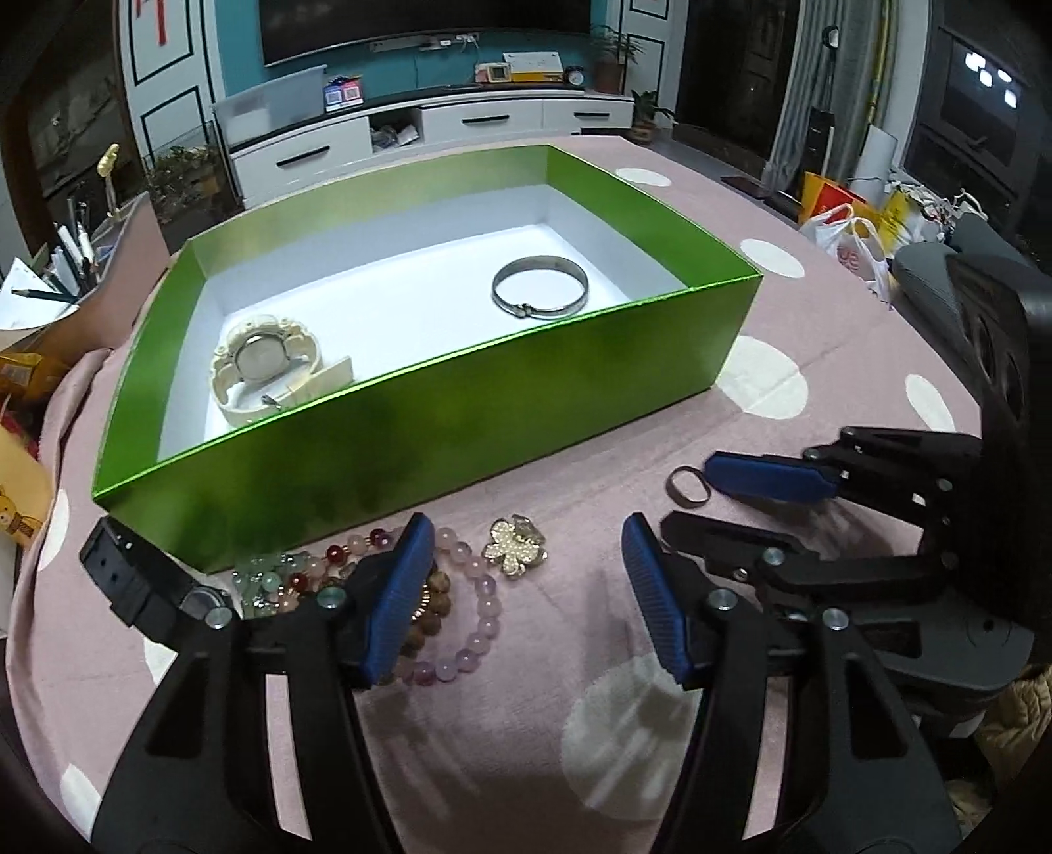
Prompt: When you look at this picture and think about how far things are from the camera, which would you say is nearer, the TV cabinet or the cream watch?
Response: cream watch

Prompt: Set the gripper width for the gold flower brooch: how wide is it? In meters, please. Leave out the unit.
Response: 0.022

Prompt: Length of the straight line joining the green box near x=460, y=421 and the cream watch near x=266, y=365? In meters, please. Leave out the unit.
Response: 0.135

